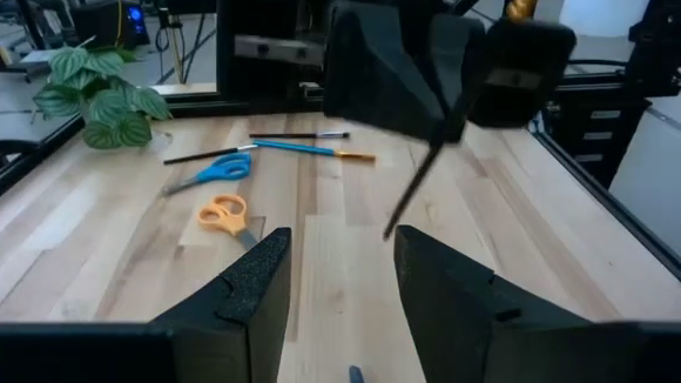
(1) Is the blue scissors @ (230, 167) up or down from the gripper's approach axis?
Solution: down
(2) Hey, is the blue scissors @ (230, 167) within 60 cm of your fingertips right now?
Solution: yes
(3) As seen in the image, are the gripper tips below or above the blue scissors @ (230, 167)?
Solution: below
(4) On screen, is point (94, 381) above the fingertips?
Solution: no
